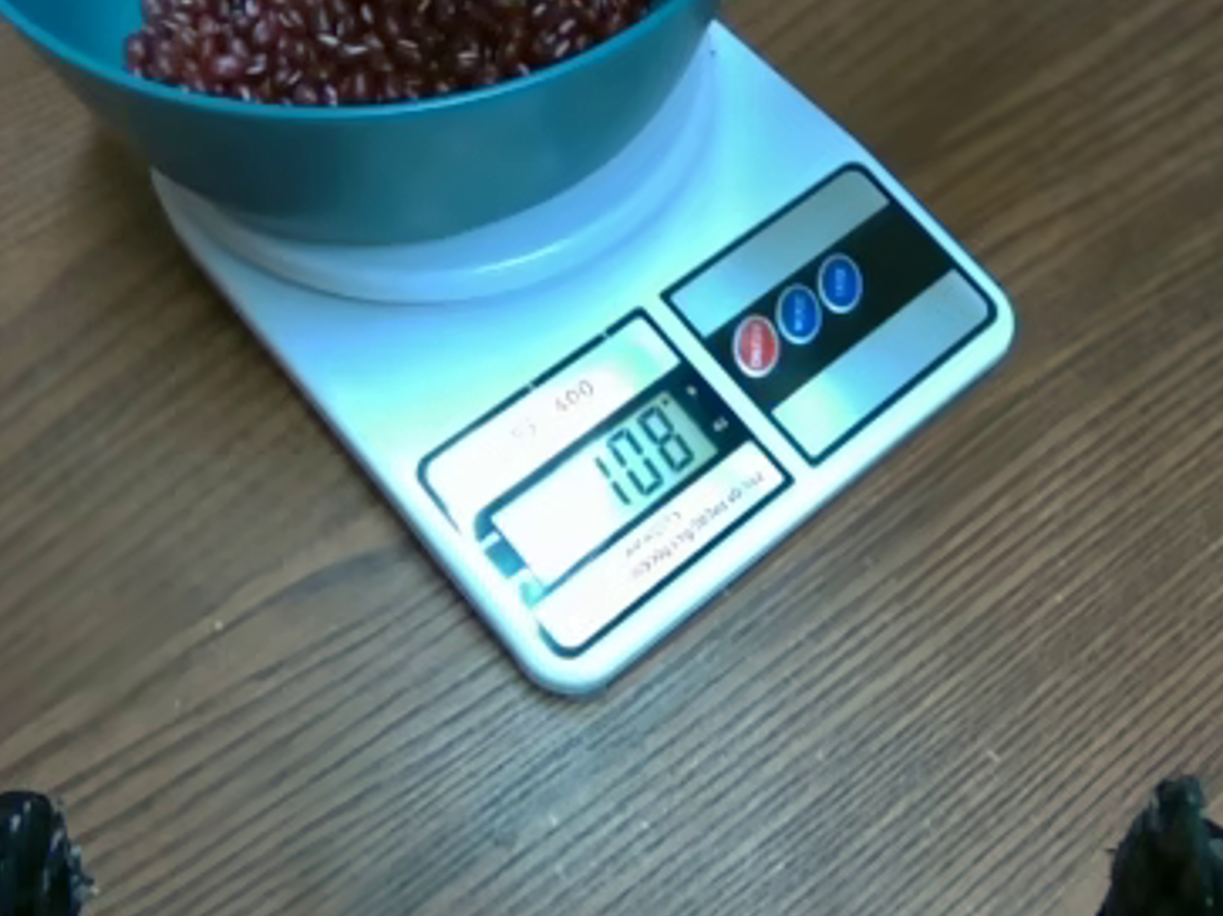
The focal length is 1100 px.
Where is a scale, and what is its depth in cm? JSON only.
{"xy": [611, 378], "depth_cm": 25.4}
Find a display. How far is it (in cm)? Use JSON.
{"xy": [648, 449], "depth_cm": 25.0}
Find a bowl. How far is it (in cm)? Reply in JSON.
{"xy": [355, 176], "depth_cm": 20.0}
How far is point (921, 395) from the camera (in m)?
0.26
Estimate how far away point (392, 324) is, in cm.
25.6
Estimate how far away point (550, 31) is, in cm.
25.3
